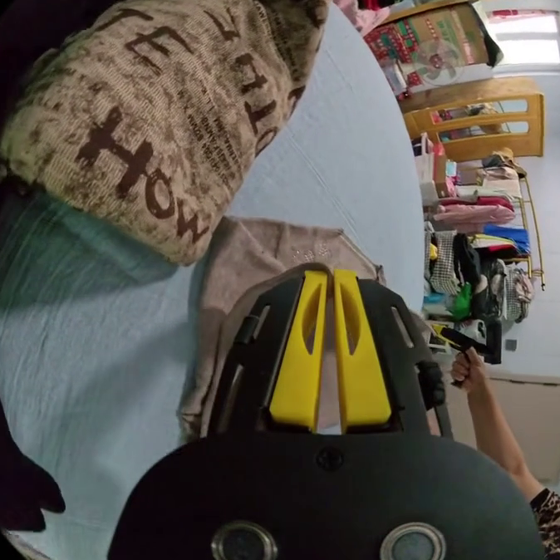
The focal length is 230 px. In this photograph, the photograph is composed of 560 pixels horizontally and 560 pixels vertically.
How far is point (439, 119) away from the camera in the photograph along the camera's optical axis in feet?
7.166

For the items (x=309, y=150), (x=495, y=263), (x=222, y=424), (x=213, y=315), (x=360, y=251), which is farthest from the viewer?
(x=495, y=263)

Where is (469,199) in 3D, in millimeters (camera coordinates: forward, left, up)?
(1749, -1850, 824)

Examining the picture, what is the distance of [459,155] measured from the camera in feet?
7.606

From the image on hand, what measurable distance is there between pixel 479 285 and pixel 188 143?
2.137 metres

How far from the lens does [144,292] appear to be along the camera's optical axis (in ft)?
0.688

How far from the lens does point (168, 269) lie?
8.82 inches

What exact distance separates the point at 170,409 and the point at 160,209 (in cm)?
20.4

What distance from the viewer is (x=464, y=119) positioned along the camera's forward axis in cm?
196.4

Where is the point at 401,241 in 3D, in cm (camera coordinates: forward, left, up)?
(61.5, -35.1, 11.5)

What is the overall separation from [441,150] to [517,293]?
1.923 metres

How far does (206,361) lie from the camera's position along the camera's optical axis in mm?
242

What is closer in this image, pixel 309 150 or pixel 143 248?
pixel 143 248

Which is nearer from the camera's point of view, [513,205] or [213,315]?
[213,315]

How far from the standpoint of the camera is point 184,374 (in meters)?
0.235

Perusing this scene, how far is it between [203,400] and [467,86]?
12.325ft

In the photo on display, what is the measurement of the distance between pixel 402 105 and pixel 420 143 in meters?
0.586

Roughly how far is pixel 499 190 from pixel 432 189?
73.4 centimetres

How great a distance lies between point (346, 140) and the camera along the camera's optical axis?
16.22 inches

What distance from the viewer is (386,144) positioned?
544 millimetres

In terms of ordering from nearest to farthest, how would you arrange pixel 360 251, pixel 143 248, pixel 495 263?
pixel 143 248 < pixel 360 251 < pixel 495 263

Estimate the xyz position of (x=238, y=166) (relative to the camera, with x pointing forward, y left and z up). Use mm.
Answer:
(191, 40, 97)

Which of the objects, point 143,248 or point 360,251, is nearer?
point 143,248
